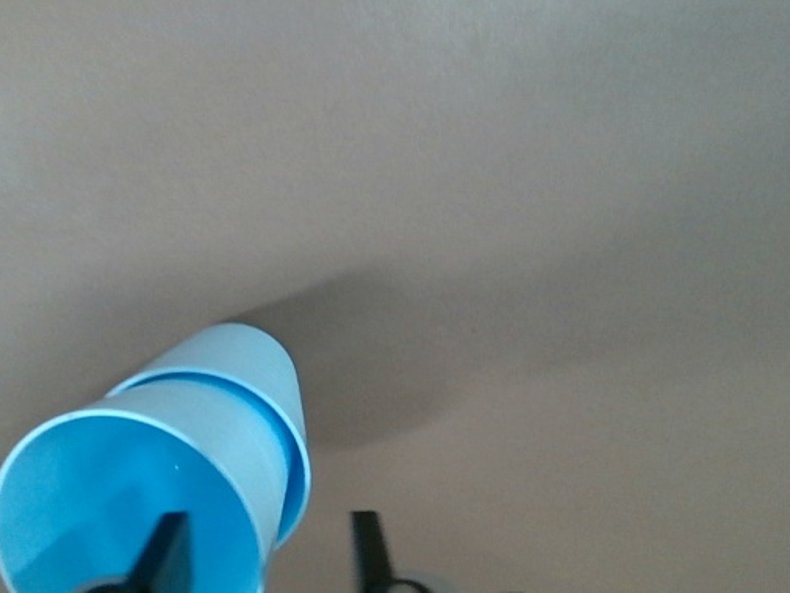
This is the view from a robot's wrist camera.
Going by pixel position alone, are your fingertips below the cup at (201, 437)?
yes

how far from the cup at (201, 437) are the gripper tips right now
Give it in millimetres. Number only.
40

